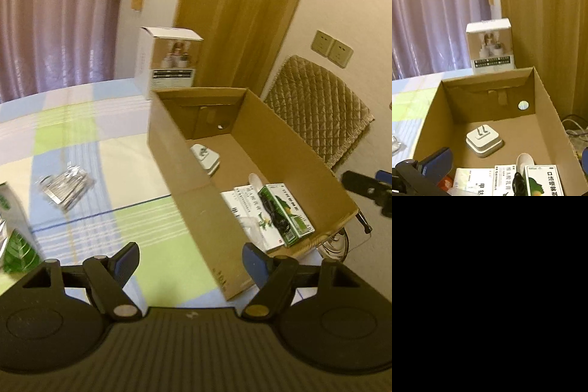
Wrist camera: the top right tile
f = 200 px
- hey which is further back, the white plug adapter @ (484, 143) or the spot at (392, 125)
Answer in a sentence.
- Measured from the camera, the farther of the white plug adapter @ (484, 143) and the spot at (392, 125) is the spot at (392, 125).
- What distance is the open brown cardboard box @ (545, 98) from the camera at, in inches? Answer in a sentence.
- The open brown cardboard box @ (545, 98) has a depth from the camera of 14.5 in.
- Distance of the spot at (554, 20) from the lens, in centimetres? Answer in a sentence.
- The depth of the spot at (554, 20) is 72.3 cm.
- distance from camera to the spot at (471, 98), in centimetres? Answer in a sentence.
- The distance from the camera to the spot at (471, 98) is 48.2 cm.
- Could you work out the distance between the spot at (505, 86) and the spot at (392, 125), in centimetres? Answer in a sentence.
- Measured in 3D, the distance from the spot at (505, 86) to the spot at (392, 125) is 35.5 cm.
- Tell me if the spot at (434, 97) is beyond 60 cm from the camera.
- Nope.
